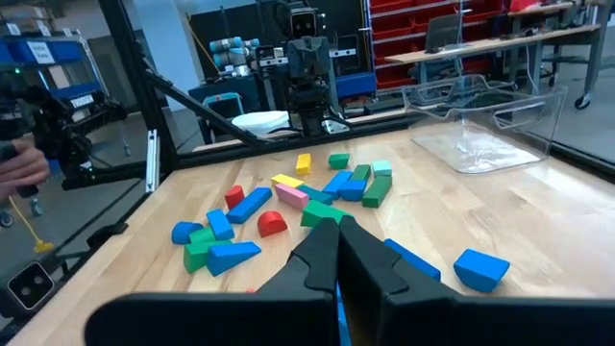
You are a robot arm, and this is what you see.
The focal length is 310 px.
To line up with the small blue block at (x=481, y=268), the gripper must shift right.
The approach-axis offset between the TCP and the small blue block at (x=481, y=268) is 14 cm.
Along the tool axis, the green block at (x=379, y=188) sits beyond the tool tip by 33 cm.
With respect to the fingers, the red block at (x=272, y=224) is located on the left.
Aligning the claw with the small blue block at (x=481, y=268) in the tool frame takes 14 cm right and 12 cm down.
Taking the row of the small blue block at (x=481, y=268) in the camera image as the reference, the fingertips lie above it.
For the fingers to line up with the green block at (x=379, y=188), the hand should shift 9 cm right.
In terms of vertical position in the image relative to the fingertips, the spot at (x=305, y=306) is further down.
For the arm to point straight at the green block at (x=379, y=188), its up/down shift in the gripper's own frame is 13 cm down.
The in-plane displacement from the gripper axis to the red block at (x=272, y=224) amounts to 6 cm left and 15 cm down.
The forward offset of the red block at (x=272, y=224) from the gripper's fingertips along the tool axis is 28 cm.
